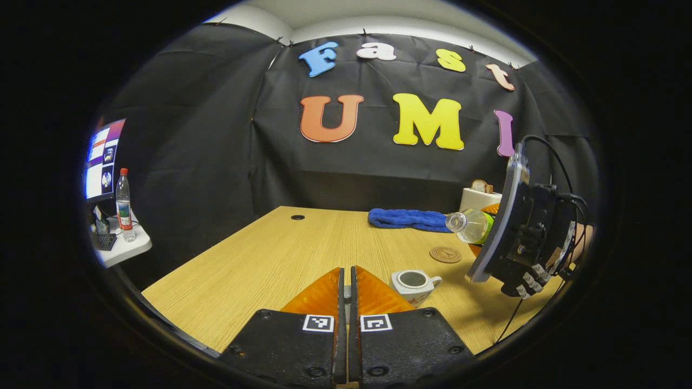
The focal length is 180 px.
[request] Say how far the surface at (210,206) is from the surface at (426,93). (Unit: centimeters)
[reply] ~115.8cm
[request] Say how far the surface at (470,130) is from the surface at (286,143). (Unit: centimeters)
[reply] ~87.2cm
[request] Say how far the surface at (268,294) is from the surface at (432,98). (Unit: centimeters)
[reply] ~97.4cm
